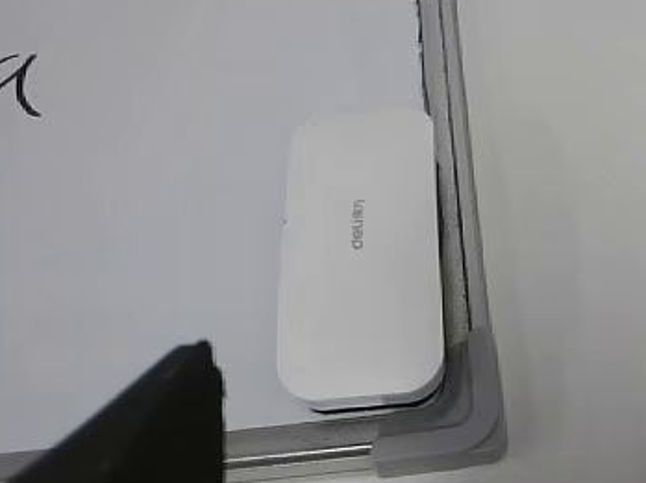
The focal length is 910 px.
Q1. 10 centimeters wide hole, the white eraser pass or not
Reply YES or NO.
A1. YES

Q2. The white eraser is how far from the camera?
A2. 32.2 centimeters

